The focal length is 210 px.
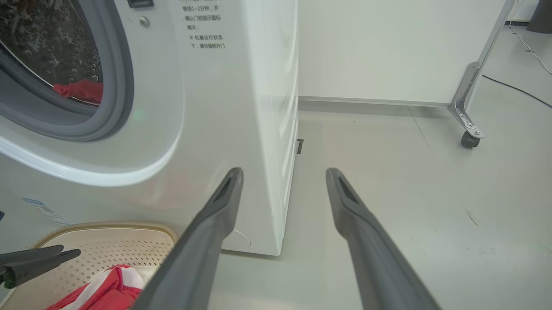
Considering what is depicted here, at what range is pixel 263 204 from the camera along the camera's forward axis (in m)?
0.323

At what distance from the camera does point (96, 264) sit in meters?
0.432

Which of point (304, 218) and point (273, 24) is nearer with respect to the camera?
point (273, 24)

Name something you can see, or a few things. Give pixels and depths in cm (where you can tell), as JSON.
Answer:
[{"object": "grey seal", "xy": [119, 86], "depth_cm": 23.1}, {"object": "drum", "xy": [42, 39]}, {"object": "washing machine", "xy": [258, 86], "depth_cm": 20.0}]

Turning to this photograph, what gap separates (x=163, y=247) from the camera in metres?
0.409

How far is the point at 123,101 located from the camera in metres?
0.247

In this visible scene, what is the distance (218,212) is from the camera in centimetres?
8.1

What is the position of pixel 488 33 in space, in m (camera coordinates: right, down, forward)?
(0.643, -0.413, 0.587)

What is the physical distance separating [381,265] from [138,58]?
271 mm

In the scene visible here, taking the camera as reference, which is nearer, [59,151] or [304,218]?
[59,151]

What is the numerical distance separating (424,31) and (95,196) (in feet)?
3.095

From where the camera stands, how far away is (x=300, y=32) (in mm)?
674

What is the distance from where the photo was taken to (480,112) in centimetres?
83.0

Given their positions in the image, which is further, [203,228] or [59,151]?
[59,151]

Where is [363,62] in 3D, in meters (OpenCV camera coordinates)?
(0.299, -0.368, 0.704)

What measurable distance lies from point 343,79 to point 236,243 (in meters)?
0.665

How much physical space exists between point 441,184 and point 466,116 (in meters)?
0.330

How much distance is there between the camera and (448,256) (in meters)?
0.432
